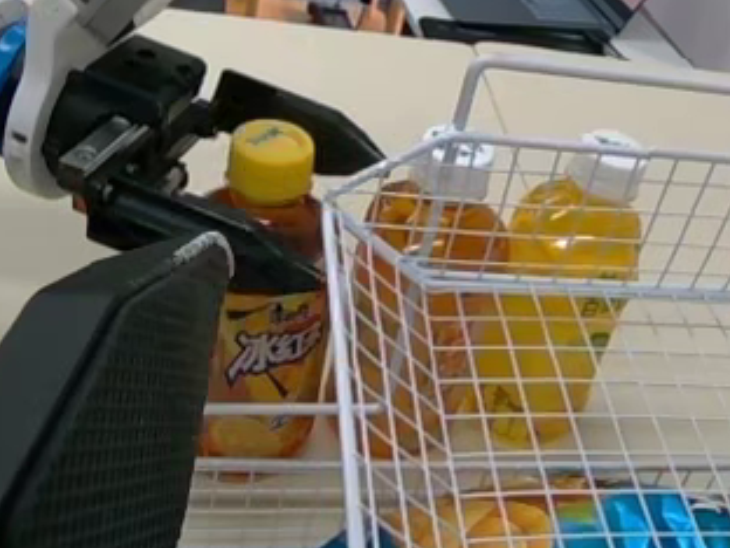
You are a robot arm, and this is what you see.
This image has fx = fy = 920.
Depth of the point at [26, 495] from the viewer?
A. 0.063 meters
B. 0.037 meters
A.
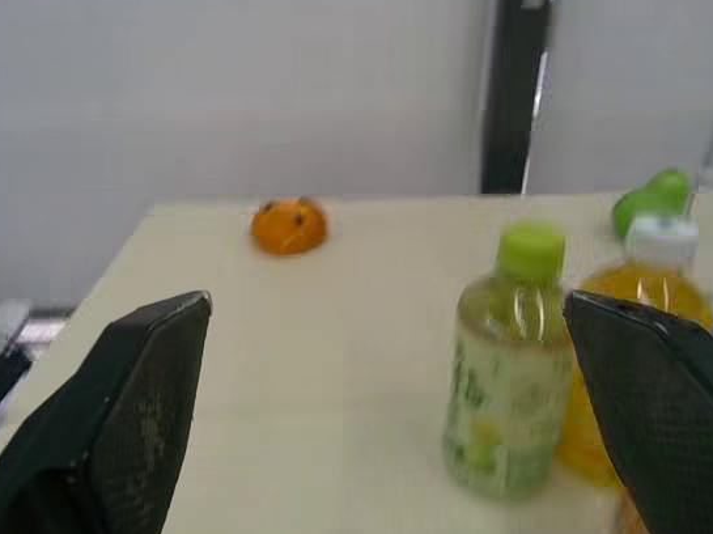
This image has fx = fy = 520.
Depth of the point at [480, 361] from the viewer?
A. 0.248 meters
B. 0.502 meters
A.
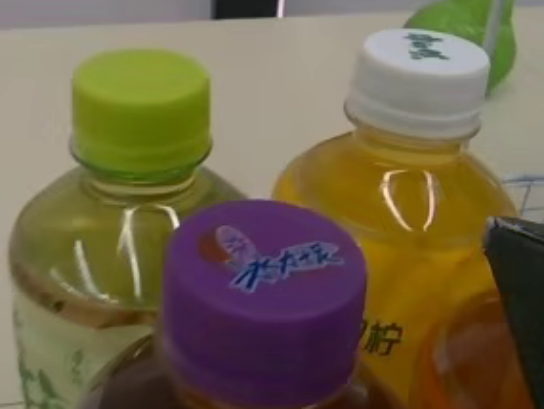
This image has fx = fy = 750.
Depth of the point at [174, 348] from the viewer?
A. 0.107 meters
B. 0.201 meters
A.
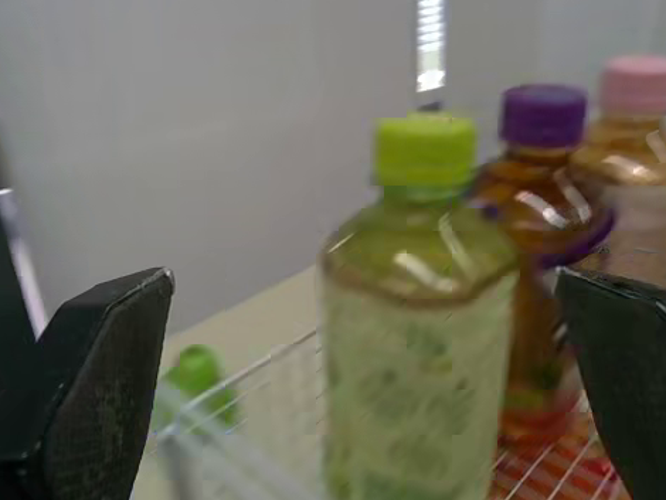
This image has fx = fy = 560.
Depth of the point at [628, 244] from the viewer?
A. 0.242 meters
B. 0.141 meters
A.
